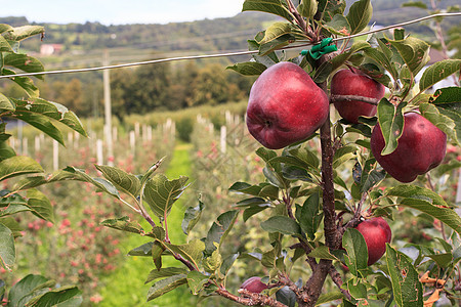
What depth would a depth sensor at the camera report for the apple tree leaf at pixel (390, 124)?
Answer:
535 mm
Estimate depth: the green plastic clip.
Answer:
580 mm
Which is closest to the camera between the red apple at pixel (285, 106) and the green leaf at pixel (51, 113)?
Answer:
the red apple
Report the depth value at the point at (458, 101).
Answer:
553 mm
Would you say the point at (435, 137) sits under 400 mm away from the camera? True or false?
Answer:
false
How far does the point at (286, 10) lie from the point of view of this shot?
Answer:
562 mm
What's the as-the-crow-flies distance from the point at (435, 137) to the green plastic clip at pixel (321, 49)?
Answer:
135 mm
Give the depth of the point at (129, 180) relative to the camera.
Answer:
611 mm
